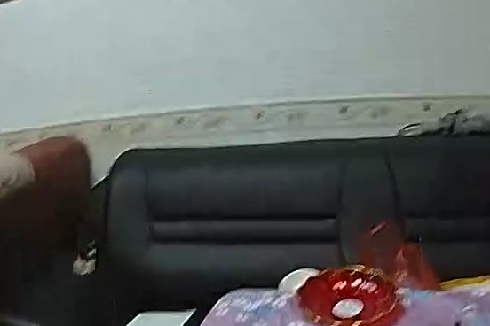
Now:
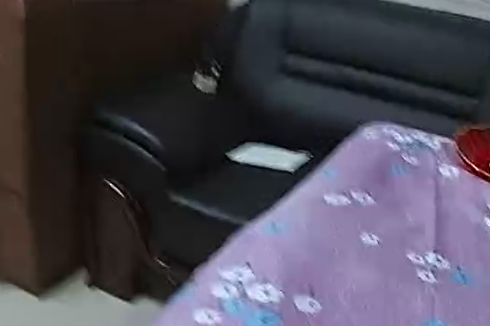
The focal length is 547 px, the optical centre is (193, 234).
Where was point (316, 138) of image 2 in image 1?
[199, 294]
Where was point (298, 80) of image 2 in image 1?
[169, 243]
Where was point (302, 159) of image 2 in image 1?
[188, 317]
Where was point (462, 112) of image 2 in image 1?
[324, 234]
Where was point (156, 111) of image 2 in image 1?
[45, 304]
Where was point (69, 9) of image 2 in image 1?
out of view
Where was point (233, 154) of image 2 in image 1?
out of view
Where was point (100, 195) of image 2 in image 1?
out of view
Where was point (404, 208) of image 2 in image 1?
out of view
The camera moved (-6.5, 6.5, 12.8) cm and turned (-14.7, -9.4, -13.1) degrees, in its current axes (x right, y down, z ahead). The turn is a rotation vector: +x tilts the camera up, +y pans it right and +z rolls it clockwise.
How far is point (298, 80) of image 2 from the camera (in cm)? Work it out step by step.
Same point in image 1: (169, 243)
Lens distortion: too large to triangulate
Depth by eye ≈ 159.3 cm
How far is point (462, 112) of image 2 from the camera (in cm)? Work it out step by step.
Same point in image 1: (324, 234)
Lens distortion: too large to triangulate
Depth by eye ≈ 139.1 cm
